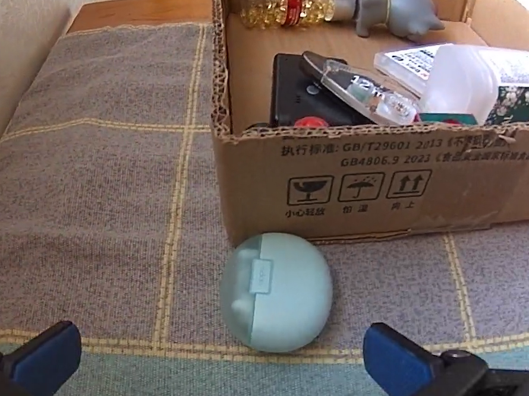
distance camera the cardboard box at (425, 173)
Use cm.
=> Approx. 18.6 centimeters
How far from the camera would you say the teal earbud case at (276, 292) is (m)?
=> Approx. 0.189 meters
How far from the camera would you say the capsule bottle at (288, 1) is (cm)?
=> Approx. 31.3 centimeters
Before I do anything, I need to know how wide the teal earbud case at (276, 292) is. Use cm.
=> Approx. 5.1 centimeters
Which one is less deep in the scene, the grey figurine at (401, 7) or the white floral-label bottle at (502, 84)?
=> The white floral-label bottle
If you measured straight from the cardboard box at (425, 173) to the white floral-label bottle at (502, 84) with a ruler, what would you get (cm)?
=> Approx. 7.6 centimeters
